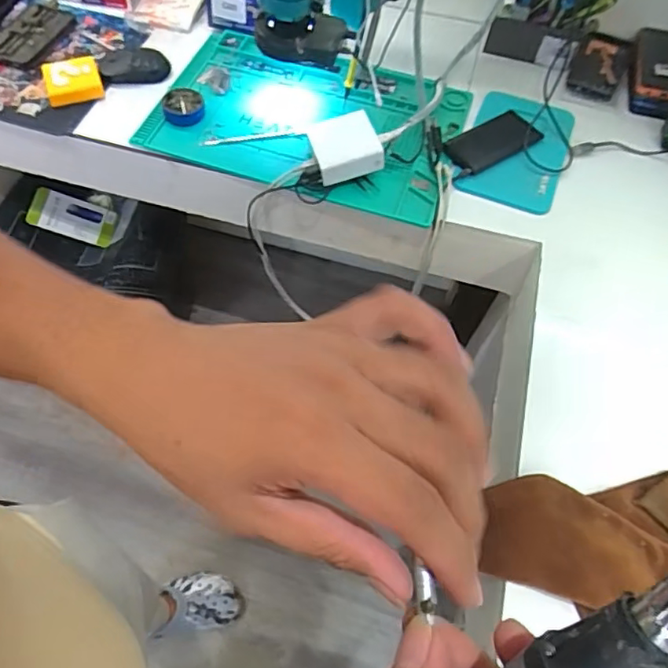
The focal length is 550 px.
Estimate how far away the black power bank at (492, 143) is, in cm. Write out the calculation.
Edges: (452, 163), (528, 122)
Real size ~ 12.5 cm
Size in the image = sqrt((528 - 452)**2 + (163 - 122)**2) = 86 px
Distance from the camera = focal length * real size / size in the image = 550 * 12.5 / 86 = 79.9 cm
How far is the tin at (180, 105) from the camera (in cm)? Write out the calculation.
Edges: (161, 107), (205, 107)
Real size ~ 6.5 cm
Size in the image = 205 - 161 = 44 px
Distance from the camera = focal length * real size / size in the image = 550 * 6.5 / 44 = 81.2 cm
